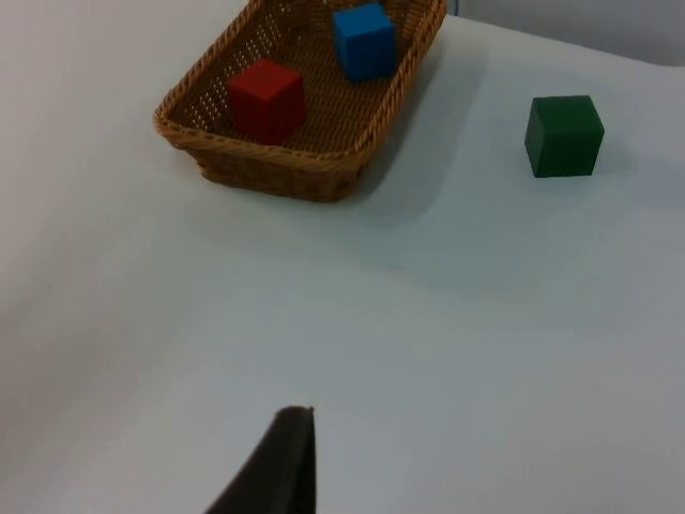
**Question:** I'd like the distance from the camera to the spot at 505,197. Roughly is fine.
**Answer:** ~56 cm.

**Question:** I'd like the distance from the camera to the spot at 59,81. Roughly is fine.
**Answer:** ~71 cm.

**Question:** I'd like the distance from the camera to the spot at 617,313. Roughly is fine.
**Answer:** ~47 cm.

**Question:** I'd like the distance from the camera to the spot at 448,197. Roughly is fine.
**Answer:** ~56 cm.

